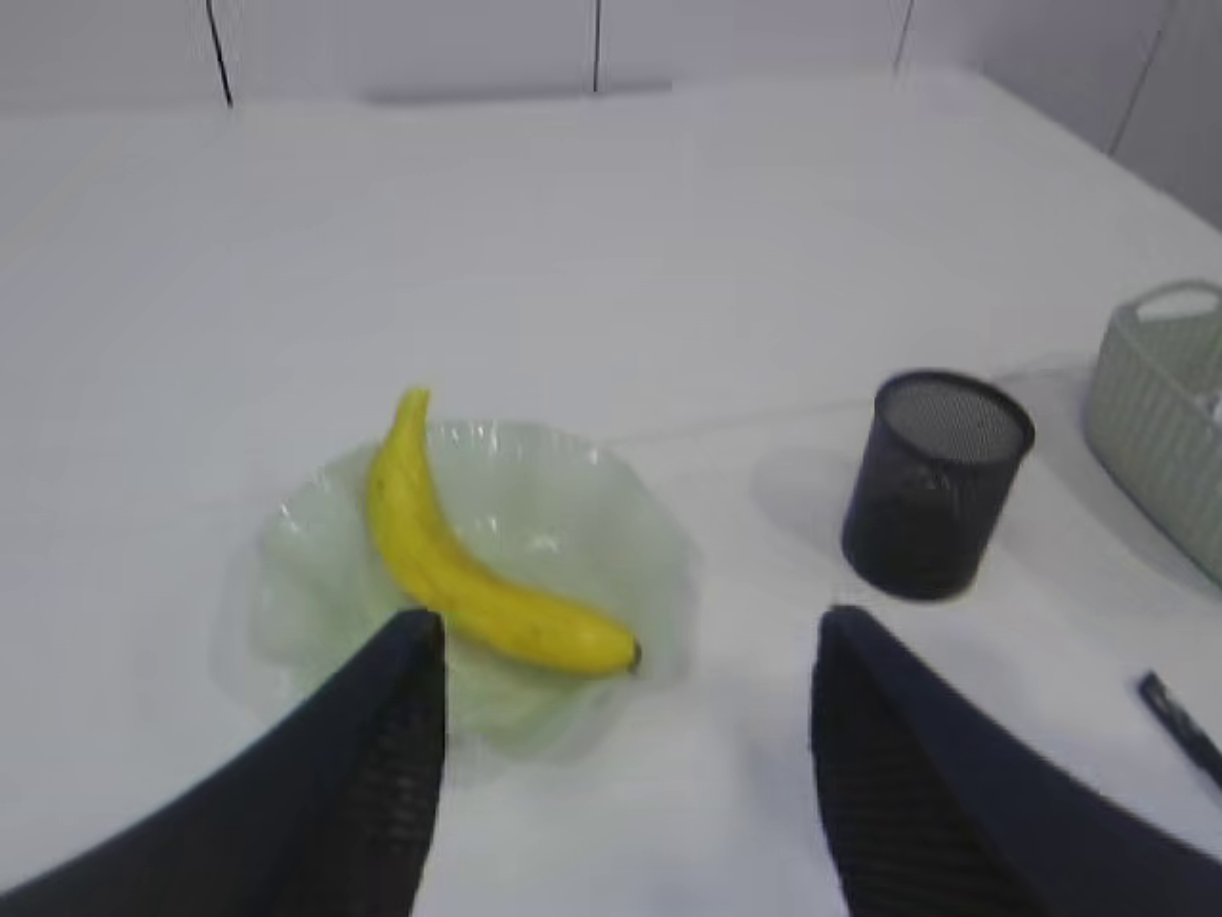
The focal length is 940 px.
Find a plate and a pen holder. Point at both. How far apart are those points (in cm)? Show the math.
Plate: pixel (308, 575), depth ≈ 48.4 cm
Pen holder: pixel (934, 488), depth ≈ 49.2 cm
Offset across the image ≈ 32.8 cm
Depth offset = 49.2 - 48.4 = 0.8 cm
Distance = √(offset across the image² + depth offset²) = √(32.8² + 0.8²) = 32.8 cm
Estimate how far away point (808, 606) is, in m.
0.532
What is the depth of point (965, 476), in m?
0.482
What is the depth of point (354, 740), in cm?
8.6
